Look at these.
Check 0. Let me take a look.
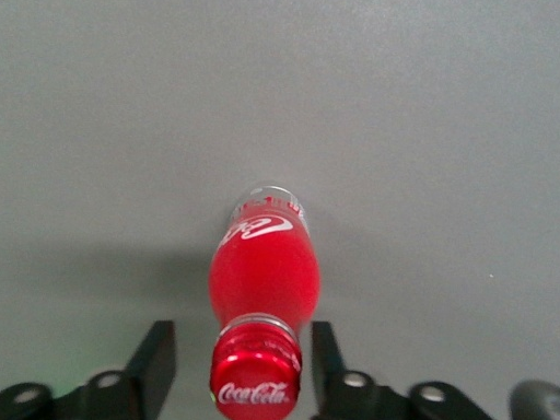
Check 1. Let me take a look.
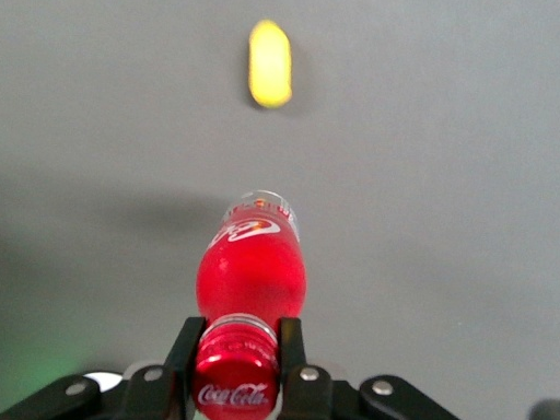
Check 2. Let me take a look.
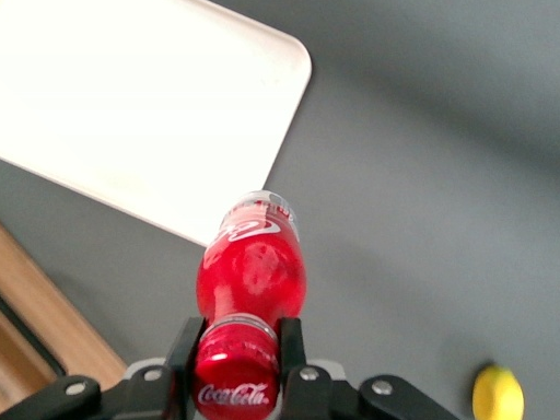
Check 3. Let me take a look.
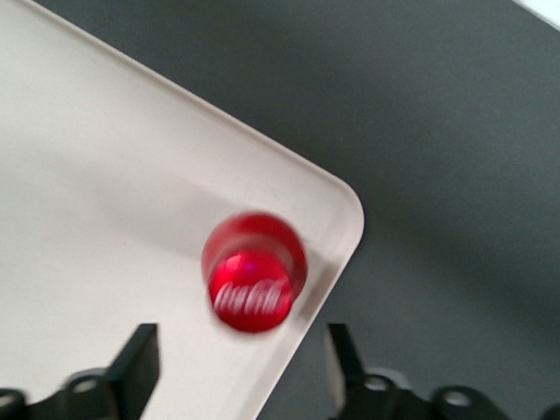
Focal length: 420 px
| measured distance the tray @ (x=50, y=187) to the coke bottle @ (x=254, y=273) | 219 mm. |
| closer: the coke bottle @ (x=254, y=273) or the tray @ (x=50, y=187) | The coke bottle. |
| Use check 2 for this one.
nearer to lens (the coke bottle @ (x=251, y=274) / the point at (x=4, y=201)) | The coke bottle @ (x=251, y=274). |
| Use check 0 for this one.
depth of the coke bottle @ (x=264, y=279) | 154 mm. |
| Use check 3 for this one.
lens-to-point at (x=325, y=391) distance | 325 mm. |
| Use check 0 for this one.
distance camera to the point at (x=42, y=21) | 263 mm. |
